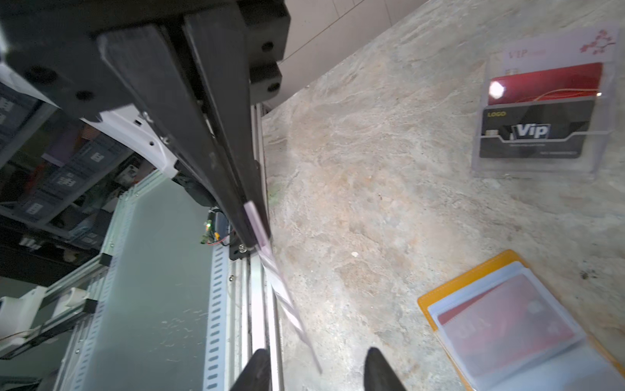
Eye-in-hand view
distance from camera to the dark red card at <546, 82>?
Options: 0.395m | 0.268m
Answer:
0.268m
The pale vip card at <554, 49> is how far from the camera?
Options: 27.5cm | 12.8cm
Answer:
27.5cm
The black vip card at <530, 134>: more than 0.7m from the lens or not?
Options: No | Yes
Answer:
No
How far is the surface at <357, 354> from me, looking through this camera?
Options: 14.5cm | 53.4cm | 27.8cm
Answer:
27.8cm
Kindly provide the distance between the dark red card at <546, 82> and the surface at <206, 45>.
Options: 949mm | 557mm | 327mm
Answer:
327mm
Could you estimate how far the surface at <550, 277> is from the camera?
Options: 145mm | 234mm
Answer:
234mm
